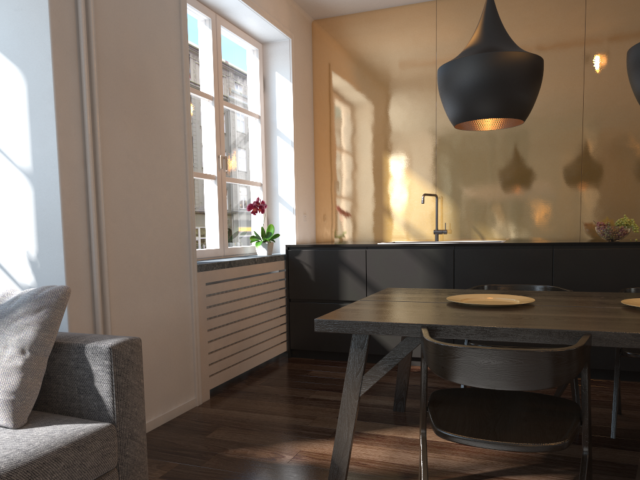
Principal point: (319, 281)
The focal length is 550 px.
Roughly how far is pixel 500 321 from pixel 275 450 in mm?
1224

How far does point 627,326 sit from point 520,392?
0.42 metres

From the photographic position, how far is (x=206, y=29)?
13719 millimetres

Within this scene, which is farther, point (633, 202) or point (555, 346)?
point (633, 202)

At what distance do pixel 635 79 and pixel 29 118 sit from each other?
2357 millimetres

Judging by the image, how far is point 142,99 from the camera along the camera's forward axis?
271cm

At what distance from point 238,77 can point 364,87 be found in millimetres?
50509

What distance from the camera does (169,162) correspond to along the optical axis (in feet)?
9.58

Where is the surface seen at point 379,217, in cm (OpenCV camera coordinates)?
(51, -55, 469)

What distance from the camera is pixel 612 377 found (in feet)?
11.7

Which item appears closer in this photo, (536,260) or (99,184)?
(99,184)

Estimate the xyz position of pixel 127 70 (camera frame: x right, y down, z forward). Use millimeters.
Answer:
(-909, -993, 2605)

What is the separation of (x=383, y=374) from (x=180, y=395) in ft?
4.90

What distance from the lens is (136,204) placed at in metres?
2.68

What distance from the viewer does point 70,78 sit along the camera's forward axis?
2.29 meters

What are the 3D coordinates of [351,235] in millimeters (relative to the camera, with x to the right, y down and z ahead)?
(274, -396, 4796)

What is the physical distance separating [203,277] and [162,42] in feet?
4.16

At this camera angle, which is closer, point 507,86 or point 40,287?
point 40,287

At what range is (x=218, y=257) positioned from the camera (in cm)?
386

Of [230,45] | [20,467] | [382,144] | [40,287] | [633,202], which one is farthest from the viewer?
[230,45]

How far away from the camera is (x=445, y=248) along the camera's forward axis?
385cm

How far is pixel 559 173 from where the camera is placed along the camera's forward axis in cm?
417

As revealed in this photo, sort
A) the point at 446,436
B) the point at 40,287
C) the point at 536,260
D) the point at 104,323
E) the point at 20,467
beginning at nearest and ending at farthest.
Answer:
the point at 20,467 < the point at 446,436 < the point at 40,287 < the point at 104,323 < the point at 536,260
